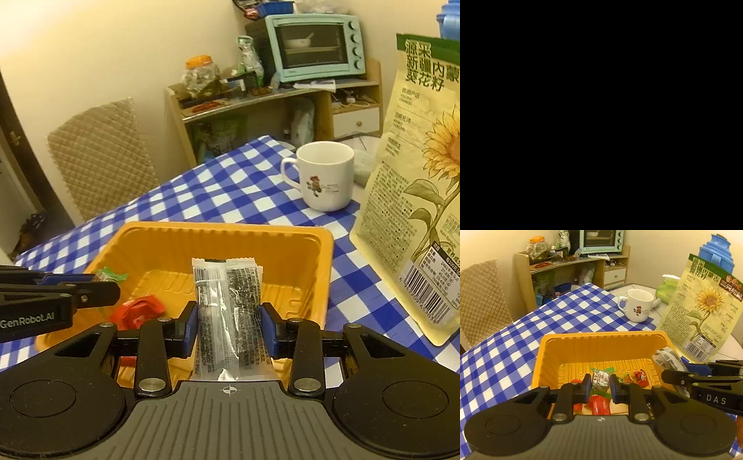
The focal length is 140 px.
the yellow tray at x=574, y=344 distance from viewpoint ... 28.3 cm
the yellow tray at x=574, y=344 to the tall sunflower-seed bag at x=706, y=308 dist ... 33.0 cm
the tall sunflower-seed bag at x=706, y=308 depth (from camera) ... 27.0 cm
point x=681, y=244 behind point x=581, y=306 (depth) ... 23.0 cm
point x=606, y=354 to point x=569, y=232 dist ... 106.3 cm
